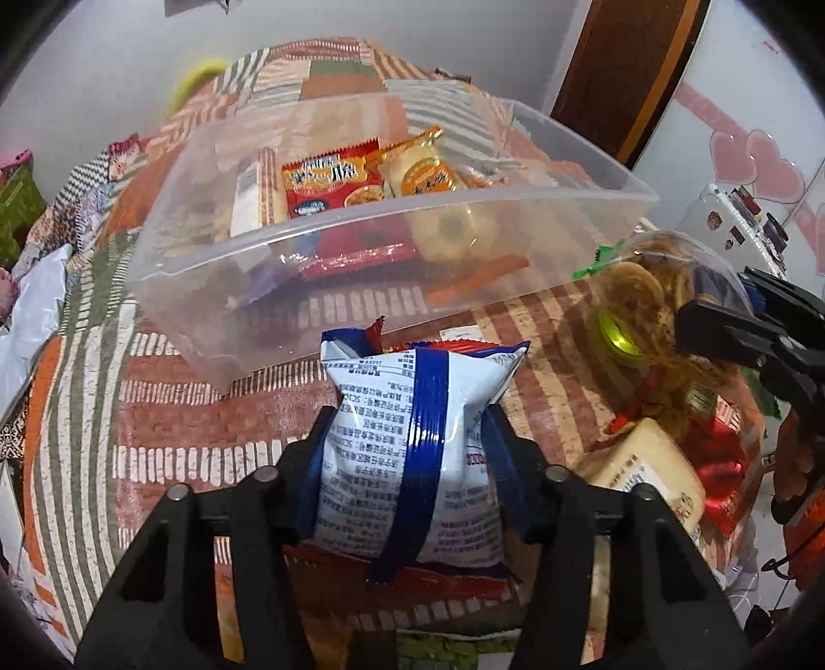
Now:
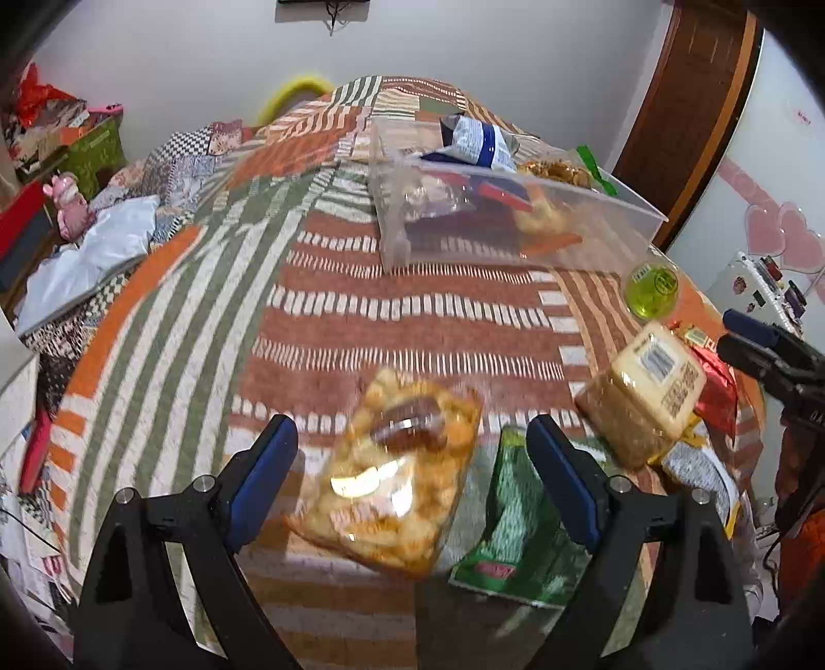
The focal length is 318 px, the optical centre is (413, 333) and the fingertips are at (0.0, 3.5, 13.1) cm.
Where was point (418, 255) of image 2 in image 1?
[262, 354]
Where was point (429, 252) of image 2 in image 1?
[280, 340]
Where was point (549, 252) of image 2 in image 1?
[477, 286]
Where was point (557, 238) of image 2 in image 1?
[487, 266]
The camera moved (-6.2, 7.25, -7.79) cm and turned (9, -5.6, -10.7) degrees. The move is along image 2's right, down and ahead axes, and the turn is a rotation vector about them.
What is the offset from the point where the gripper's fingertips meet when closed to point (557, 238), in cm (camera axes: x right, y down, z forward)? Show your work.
Match in image 1: (487, 266)
Lens distortion: too large to triangulate
Depth by eye ≈ 21.3 cm
Right of the camera ≈ 10.7 cm
Down from the camera ≈ -7.1 cm
From the fingertips = (right, down, depth) - fingertips = (10.7, -7.1, 21.3) - (0.0, 3.5, 13.1) = (10.7, -10.6, 8.2) cm
Between the fingers? no
